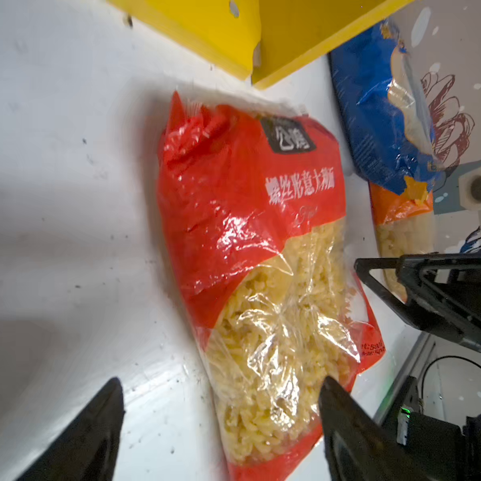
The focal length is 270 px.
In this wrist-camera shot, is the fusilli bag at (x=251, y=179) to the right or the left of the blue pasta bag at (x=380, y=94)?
Left
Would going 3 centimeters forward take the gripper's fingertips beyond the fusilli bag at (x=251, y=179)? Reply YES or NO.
NO
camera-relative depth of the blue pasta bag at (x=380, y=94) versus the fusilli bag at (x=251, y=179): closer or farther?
Farther
